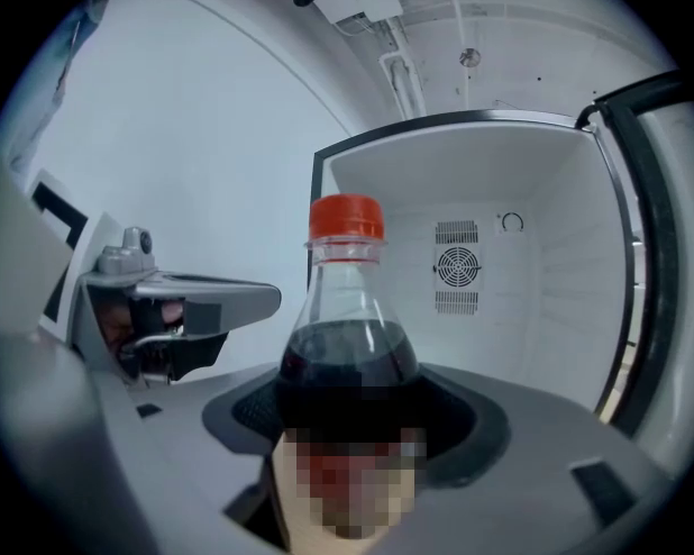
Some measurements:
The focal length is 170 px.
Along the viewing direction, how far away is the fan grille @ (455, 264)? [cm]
31.3

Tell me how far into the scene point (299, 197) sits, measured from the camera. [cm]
73.8

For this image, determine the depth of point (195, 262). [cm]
39.1

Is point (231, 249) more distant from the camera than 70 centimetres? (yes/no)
no

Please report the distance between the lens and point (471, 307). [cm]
30.0

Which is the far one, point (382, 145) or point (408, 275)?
point (408, 275)

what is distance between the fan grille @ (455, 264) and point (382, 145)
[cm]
26.1

